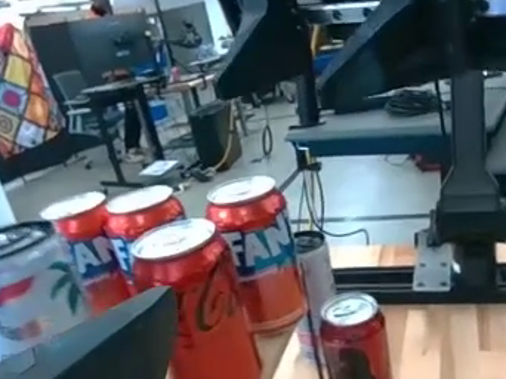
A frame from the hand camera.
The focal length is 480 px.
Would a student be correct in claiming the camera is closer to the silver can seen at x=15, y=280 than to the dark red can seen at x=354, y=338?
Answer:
yes
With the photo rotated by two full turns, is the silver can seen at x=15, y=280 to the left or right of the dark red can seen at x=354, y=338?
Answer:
left
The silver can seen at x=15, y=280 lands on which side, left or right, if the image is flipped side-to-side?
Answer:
right
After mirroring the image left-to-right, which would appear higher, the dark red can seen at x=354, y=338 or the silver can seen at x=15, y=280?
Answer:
the silver can
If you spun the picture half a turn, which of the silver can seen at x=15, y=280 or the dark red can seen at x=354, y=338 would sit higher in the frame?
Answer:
the dark red can
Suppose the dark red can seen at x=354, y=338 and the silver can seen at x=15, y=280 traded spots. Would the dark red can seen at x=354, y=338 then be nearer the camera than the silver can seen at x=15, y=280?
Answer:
yes
